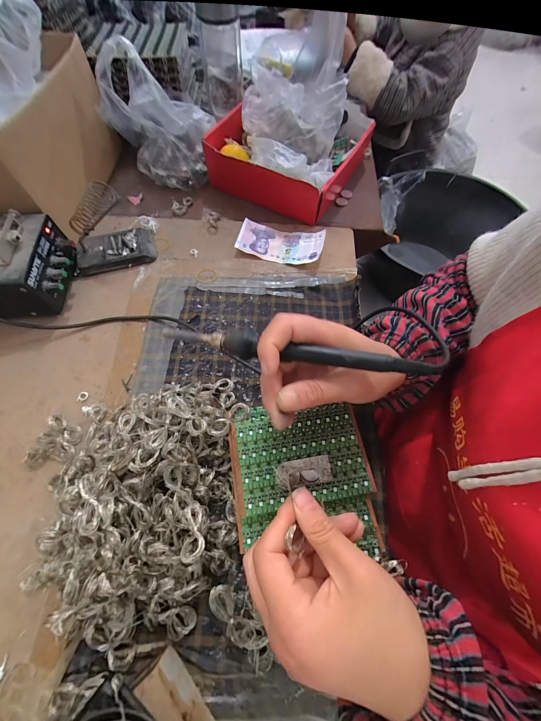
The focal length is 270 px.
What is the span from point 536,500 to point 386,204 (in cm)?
74.4

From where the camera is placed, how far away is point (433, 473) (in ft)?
0.964

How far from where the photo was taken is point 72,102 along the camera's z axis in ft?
1.240

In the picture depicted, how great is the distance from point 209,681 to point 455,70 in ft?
3.324

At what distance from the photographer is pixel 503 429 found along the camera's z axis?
181 mm

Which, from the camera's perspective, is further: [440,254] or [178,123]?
[440,254]

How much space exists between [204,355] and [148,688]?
28.4cm

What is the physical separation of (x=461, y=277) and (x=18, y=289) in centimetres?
51.2

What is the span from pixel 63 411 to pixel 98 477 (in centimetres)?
12.7

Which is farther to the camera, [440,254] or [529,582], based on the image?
[440,254]

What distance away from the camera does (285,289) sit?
1.280ft

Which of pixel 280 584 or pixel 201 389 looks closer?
pixel 280 584

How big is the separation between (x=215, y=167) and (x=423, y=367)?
455mm

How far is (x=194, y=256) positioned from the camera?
0.416 metres

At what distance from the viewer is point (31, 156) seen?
33.5cm

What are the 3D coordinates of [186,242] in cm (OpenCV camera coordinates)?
(-13.3, -18.8, 42.9)

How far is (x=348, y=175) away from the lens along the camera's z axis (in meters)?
0.471

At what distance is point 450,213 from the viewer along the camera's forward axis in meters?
0.716

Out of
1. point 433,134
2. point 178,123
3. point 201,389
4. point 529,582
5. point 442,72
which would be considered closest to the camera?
point 529,582

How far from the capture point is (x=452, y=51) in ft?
1.742

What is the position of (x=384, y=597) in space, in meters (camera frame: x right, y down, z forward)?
(0.063, 0.131, 0.149)

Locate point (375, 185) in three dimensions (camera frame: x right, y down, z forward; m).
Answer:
(0.195, -0.324, 0.501)

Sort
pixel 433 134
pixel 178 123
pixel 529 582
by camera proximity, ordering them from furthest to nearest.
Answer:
pixel 433 134
pixel 178 123
pixel 529 582
